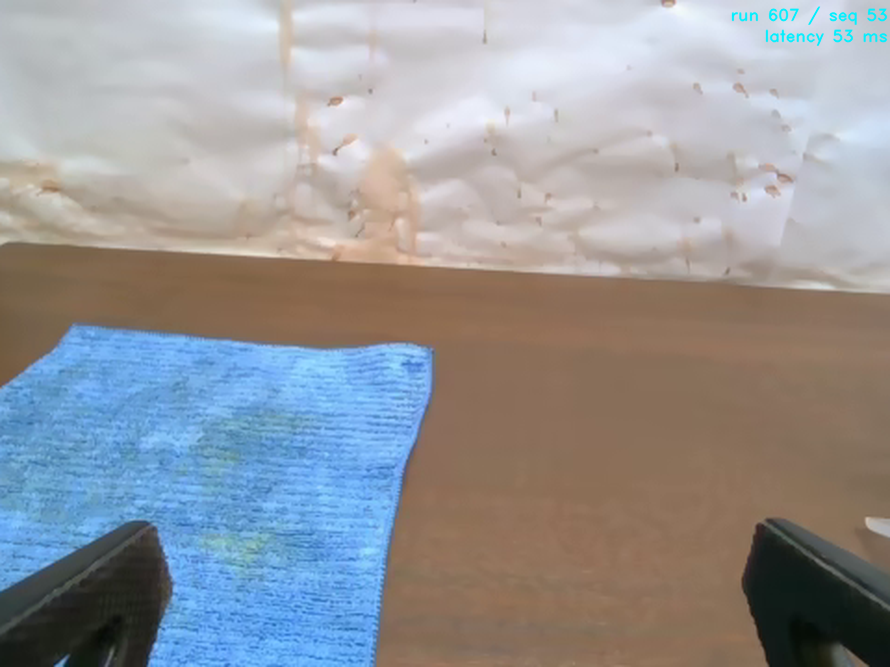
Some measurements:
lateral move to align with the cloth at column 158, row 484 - Left: 173 mm
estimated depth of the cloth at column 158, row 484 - 339 mm
